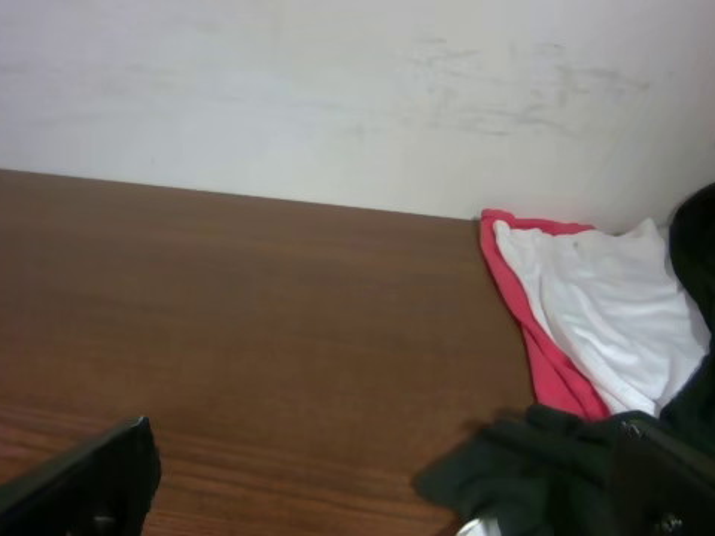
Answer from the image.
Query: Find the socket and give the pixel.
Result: This image doesn't seem to have a socket in it.
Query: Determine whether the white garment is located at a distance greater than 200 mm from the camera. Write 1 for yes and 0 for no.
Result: 1
